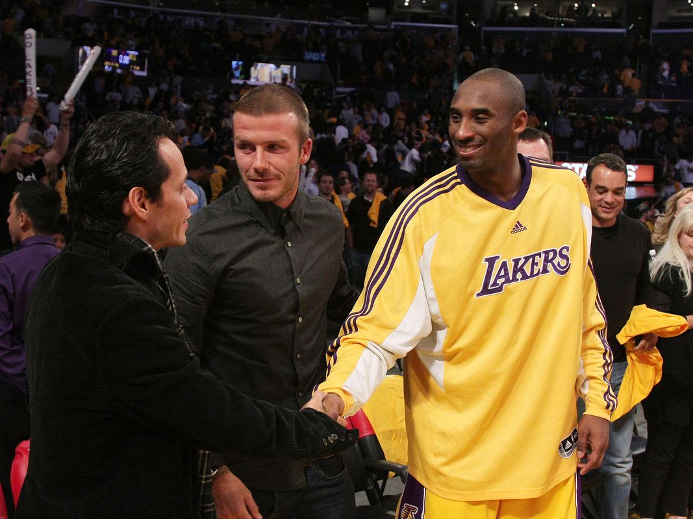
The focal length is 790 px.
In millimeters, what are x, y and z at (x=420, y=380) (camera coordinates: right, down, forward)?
(232, 379, 2462)

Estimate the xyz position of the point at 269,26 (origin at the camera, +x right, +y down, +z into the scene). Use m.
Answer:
(-2.76, -8.38, 28.25)

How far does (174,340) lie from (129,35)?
2269cm

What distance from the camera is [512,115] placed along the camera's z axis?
8.10 feet

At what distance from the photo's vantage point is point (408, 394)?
252 cm

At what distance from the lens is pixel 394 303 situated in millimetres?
2334

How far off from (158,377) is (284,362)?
1.03 m

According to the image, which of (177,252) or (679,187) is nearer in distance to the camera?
(177,252)

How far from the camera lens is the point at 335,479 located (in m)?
2.76

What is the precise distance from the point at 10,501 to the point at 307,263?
8.36ft

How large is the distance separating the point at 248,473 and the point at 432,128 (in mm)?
20533

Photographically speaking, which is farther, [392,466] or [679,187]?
[679,187]

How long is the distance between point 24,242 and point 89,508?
294 centimetres

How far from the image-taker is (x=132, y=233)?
1788mm

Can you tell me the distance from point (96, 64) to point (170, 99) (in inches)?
95.3

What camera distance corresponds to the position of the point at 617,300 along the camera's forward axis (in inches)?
167

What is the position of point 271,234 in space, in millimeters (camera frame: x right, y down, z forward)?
(-252, -84, 2647)

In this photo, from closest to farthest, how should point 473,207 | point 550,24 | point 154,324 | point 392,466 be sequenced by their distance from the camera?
point 154,324
point 473,207
point 392,466
point 550,24

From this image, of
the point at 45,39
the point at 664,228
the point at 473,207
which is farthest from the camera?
the point at 45,39

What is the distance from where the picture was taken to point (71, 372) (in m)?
1.61

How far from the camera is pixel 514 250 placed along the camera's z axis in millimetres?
2400

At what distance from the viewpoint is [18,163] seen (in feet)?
21.7

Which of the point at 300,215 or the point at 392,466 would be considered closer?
the point at 300,215
